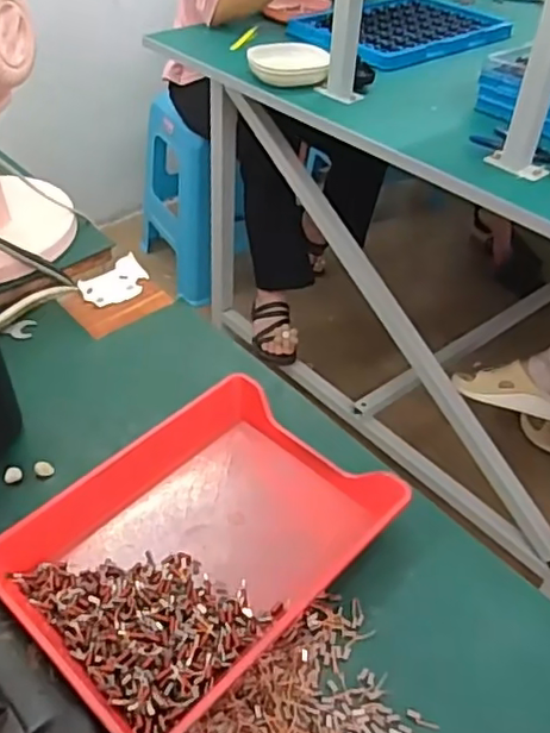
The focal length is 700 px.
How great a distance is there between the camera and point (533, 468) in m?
1.562

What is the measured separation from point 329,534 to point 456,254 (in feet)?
6.179

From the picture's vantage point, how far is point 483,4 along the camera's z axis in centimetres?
158.5

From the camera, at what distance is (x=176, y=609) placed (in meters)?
0.438

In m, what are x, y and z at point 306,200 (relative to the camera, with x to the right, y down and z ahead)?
(0.061, -0.325, 1.358)

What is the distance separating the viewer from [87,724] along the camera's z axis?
38.2cm

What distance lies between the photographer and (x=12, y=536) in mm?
457

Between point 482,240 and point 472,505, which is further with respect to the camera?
point 482,240

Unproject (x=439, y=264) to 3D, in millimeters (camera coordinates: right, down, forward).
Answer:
(529, -328, 2263)

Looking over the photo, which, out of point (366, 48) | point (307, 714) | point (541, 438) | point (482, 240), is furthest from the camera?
point (482, 240)

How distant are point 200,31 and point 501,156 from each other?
0.710 m

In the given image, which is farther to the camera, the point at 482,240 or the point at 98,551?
the point at 482,240

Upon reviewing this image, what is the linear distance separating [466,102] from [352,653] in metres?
0.934

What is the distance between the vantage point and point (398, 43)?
52.95 inches

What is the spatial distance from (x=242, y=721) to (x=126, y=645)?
0.080 metres

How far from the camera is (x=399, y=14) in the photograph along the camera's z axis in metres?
1.441

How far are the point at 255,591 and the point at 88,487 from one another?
13.9 centimetres

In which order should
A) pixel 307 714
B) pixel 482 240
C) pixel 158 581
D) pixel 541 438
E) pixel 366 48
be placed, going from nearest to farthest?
1. pixel 307 714
2. pixel 158 581
3. pixel 366 48
4. pixel 541 438
5. pixel 482 240

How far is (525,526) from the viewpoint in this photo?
3.996 feet

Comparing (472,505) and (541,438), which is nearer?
(472,505)

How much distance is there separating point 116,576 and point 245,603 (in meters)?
0.088

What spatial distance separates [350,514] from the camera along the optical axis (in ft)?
1.651

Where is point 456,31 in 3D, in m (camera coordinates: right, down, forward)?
(0.356, -0.660, 1.375)
